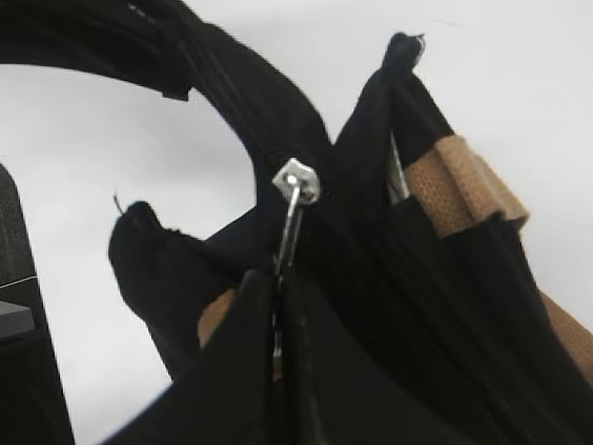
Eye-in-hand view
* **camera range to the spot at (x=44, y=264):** 337 mm
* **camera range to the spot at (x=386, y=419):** 67 mm
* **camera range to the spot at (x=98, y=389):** 319 mm
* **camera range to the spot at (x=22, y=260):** 1049 mm
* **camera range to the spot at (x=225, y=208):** 341 mm
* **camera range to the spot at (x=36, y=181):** 348 mm
